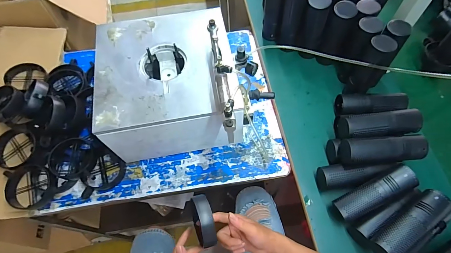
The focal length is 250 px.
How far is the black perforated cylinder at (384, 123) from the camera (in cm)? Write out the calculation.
Endpoints: (335, 129), (423, 120)
True span ≈ 19.3 cm
Span in the image = √((423 − 335)² + (129 − 120)²) = 88 px
Depth = focal length × true span / span in the image = 250 × 19.3 / 88 = 54.8 cm
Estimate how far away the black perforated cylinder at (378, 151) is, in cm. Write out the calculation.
Endpoints: (338, 152), (428, 147)
True span ≈ 19.3 cm
Span in the image = √((428 − 338)² + (152 − 147)²) = 90 px
Depth = focal length × true span / span in the image = 250 × 19.3 / 90 = 53.6 cm
